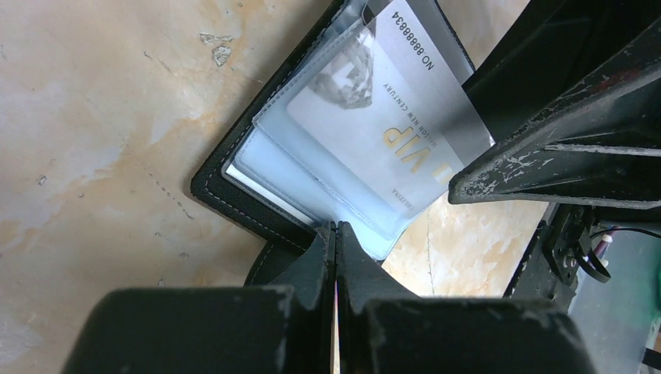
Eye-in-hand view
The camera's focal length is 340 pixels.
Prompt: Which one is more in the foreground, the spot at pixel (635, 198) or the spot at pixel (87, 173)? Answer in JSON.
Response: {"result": "spot at pixel (87, 173)"}

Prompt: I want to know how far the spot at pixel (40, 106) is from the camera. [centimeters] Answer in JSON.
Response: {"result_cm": 9.4}

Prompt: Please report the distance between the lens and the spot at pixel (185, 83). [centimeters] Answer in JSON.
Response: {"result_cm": 11.6}

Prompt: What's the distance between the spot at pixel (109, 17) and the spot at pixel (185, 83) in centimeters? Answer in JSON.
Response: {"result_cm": 2.7}

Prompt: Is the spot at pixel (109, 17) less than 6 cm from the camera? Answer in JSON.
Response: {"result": false}

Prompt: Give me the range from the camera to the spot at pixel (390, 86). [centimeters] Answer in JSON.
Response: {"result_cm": 12.5}

